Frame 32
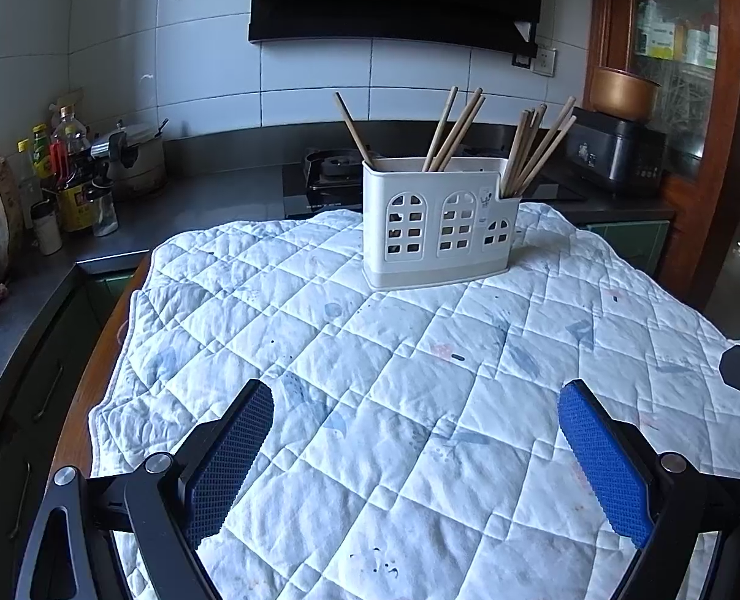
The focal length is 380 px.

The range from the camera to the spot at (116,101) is 83.5cm.
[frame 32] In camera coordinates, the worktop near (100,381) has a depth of 31.7cm.
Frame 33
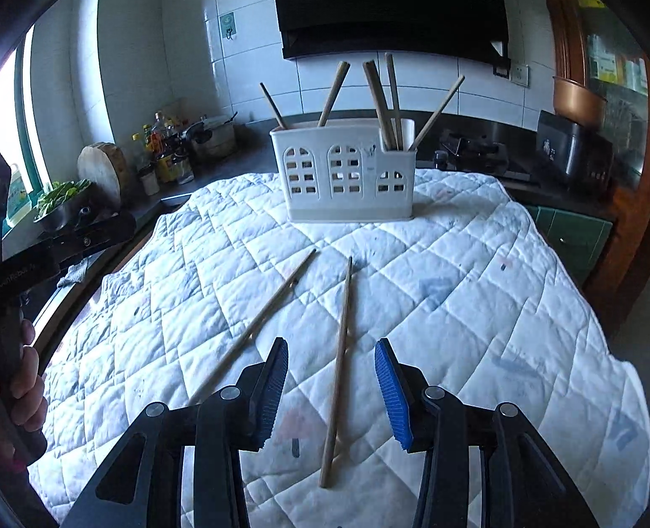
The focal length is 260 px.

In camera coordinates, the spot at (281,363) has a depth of 10.4cm.
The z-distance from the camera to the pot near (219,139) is 90.6cm.
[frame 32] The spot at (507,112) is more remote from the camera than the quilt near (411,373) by 80.8cm.
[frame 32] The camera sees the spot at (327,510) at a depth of 22.4cm.
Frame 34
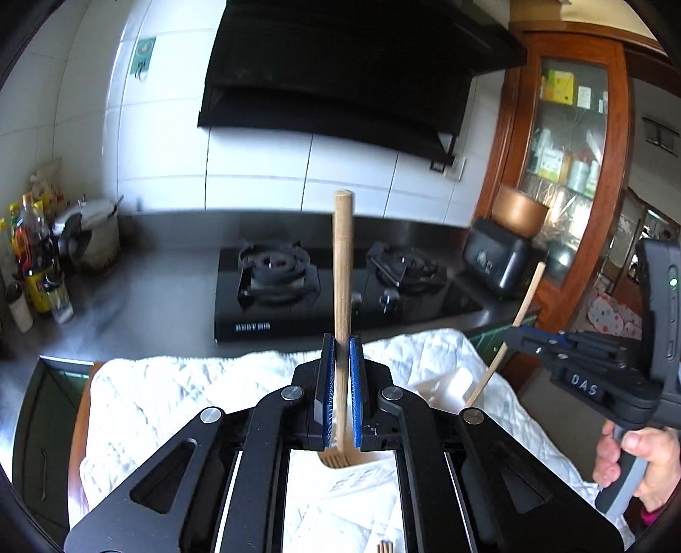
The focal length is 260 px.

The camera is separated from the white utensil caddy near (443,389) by 28.0cm.
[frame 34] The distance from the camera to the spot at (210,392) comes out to 32.7cm.
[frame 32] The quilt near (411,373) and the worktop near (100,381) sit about 32.3cm from each other.
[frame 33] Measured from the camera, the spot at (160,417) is 5.8cm away.
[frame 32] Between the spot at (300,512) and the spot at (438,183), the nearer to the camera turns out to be the spot at (300,512).
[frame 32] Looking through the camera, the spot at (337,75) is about 97.6cm away.
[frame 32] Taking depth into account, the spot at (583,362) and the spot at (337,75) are 102.1cm apart.
